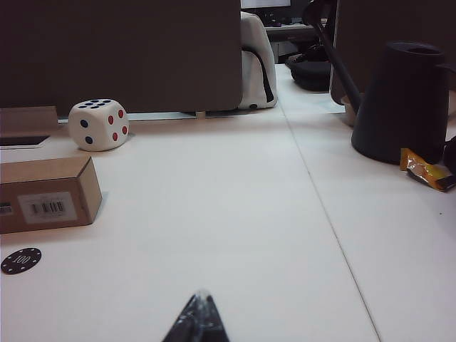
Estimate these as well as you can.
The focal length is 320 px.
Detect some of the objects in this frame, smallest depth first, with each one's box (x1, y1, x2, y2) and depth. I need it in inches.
black poker chip: [1, 247, 41, 274], 13.8 in
brown cardboard box: [0, 156, 102, 234], 15.0 in
gold snack wrapper: [400, 148, 456, 192], 18.2 in
black gooseneck kettle: [303, 0, 456, 164], 19.4 in
white die: [68, 99, 129, 151], 23.3 in
computer monitor: [331, 0, 456, 103], 25.8 in
computer monitor: [0, 0, 242, 116], 27.8 in
white backpack: [238, 12, 277, 109], 31.3 in
black bag: [286, 6, 336, 91], 37.0 in

